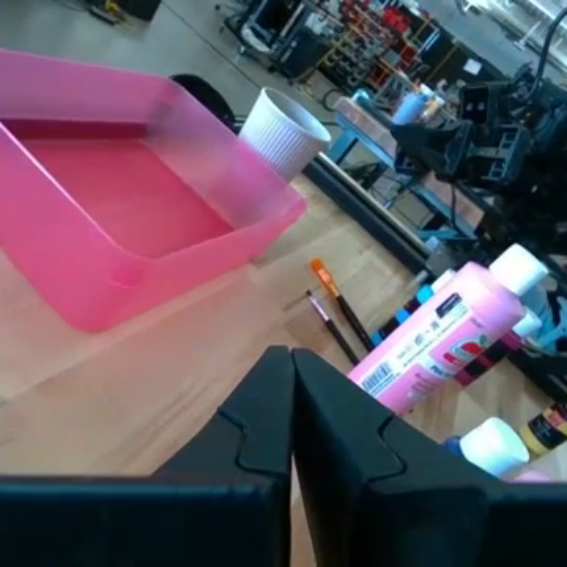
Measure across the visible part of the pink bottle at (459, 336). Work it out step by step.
Actual span ≈ 4.6 cm
Opposite edges: (429, 303), (477, 355)
Span in the image = sqrt((477 - 429)^2 + (355 - 303)^2) = 71 px
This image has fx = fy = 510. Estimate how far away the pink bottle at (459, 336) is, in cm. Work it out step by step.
Distance from the camera = focal length * actual span / span in the image = 510 * 4.6 / 71 = 33.0 cm
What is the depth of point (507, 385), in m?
0.63
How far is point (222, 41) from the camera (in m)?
5.31
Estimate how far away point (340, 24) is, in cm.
498.9
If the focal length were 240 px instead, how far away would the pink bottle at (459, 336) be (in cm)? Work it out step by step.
Distance from the camera = focal length * actual span / span in the image = 240 * 4.6 / 71 = 15.5 cm
